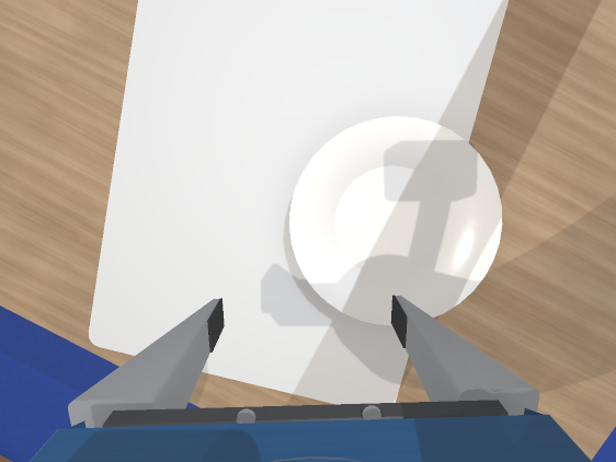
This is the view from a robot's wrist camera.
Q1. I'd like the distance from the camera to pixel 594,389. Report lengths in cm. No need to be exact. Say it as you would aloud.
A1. twenty-six centimetres

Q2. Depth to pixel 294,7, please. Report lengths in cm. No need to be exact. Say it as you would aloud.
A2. twenty-four centimetres

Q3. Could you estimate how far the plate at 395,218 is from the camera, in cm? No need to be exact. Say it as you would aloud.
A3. twenty-five centimetres

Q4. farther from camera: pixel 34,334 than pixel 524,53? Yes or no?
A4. yes

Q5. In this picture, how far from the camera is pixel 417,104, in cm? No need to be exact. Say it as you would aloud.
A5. twenty-four centimetres

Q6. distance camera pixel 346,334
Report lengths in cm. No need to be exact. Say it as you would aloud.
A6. twenty-seven centimetres

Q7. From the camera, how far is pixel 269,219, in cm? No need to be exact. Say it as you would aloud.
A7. twenty-six centimetres

